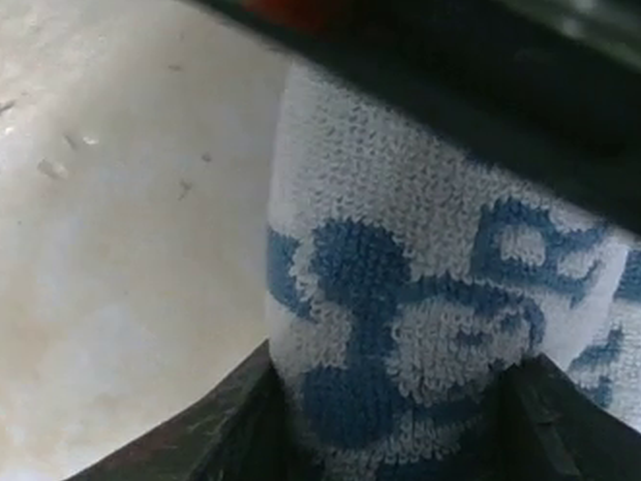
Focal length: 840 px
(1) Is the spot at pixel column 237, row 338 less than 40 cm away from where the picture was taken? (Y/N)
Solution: Y.
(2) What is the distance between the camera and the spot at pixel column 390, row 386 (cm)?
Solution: 11.6 cm from the camera.
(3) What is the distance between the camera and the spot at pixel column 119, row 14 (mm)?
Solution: Somewhere near 137 mm.
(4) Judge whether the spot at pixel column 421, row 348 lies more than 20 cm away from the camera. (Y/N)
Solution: N.
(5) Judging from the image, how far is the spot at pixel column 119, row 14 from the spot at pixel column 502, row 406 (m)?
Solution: I'd say 0.085 m.
